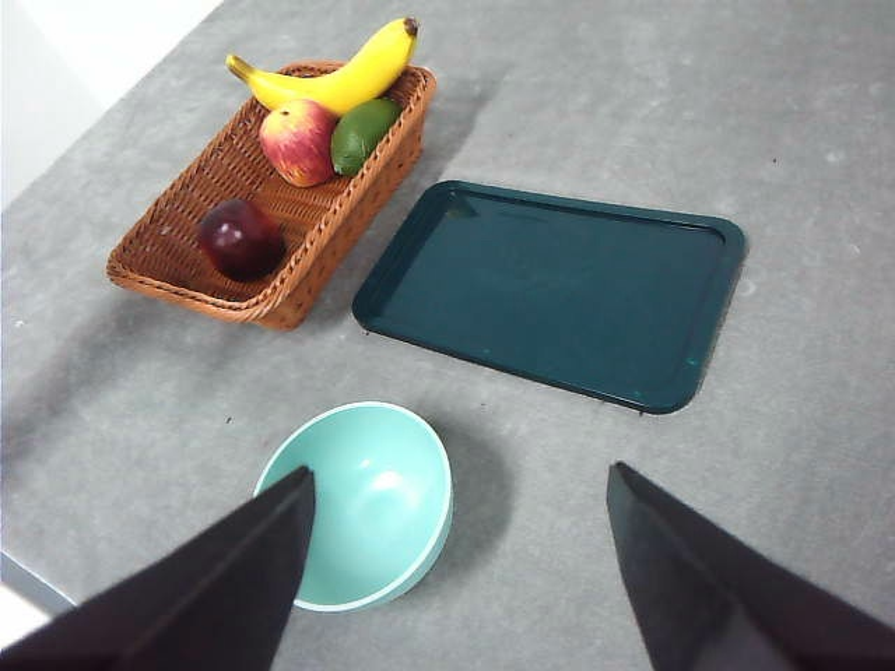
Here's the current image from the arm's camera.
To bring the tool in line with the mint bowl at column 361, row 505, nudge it left.
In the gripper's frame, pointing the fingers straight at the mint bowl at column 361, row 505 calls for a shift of 63 millimeters left and 179 millimeters down.
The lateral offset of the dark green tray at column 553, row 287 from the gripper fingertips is 69 millimeters right.
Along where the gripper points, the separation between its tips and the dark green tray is 341 millimeters.
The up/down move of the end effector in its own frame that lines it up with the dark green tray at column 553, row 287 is 64 millimeters down.
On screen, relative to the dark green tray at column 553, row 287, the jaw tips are lower.
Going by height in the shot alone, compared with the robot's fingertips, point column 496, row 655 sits lower.
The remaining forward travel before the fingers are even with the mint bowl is 235 millimeters.
